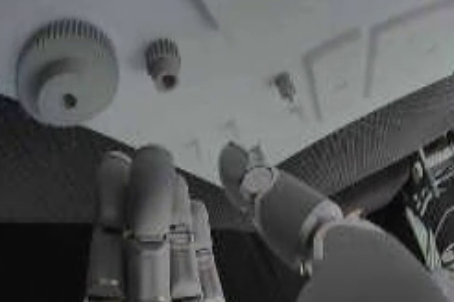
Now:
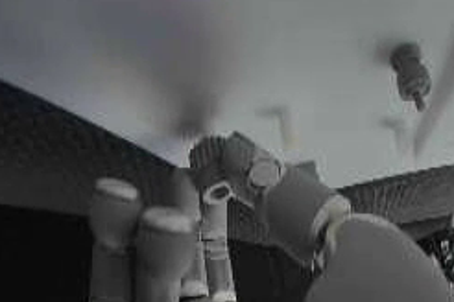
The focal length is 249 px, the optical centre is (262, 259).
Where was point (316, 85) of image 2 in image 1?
[245, 103]
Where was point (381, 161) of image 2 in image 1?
[303, 131]
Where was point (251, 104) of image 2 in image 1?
[216, 121]
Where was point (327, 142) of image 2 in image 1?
[262, 130]
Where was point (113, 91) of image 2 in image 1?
[151, 129]
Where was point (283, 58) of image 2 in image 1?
[226, 97]
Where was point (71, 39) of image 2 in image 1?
[136, 109]
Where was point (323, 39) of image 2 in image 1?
[242, 84]
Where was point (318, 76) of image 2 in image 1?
[244, 99]
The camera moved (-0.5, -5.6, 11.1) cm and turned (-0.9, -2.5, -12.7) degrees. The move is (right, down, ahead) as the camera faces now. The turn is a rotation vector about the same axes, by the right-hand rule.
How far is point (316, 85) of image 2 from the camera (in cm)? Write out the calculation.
In image 1: (245, 103)
Lens distortion: too large to triangulate
Depth by eye: about 10.0 cm
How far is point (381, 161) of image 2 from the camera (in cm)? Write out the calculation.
In image 1: (303, 131)
Lens distortion: too large to triangulate
Depth by eye: about 18.9 cm
